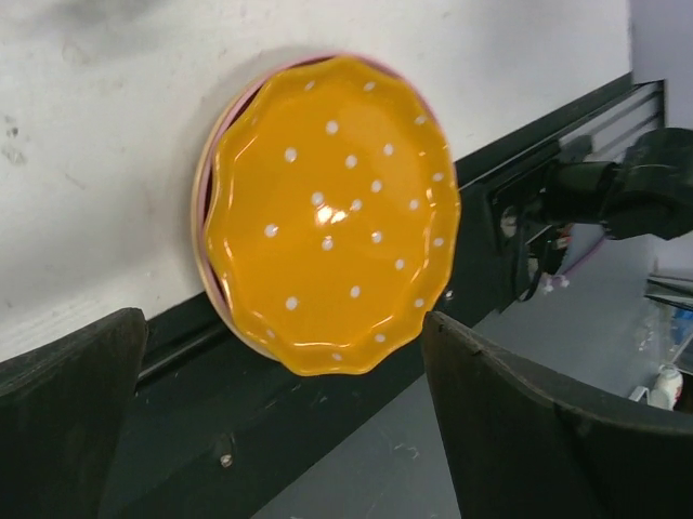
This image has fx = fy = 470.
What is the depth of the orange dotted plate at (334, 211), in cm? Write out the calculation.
Actual size: about 19.4 cm
Opposite edges: (312, 374), (353, 58)
Size in the image = sqrt((353 - 312)^2 + (374 - 58)^2) = 319 px
Distance from the camera = focal length * actual size / size in the image = 470 * 19.4 / 319 = 28.6 cm
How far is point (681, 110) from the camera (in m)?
0.62
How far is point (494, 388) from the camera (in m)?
0.09
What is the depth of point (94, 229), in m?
0.25
